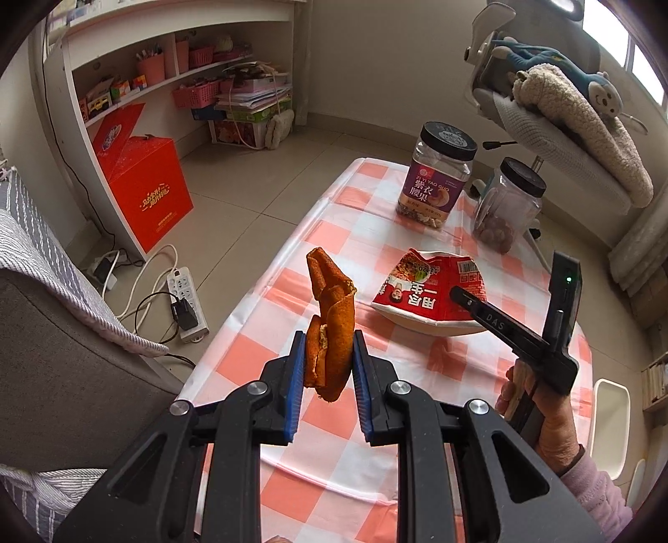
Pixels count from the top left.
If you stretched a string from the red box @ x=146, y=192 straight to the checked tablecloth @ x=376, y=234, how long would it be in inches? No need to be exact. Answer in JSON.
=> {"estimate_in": 27}
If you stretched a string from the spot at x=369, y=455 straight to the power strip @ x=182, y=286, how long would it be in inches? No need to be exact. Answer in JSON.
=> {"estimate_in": 23}
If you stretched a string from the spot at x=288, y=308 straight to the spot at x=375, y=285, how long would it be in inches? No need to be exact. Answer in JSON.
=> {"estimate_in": 5}
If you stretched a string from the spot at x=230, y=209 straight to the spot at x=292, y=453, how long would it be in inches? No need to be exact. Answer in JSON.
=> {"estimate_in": 31}
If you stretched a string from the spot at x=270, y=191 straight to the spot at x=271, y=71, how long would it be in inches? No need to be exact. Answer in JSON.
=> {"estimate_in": 23}
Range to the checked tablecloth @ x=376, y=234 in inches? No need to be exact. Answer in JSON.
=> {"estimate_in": 16}
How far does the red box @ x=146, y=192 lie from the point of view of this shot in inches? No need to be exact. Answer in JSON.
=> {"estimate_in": 24}
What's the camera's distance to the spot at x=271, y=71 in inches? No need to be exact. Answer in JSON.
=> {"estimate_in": 33}
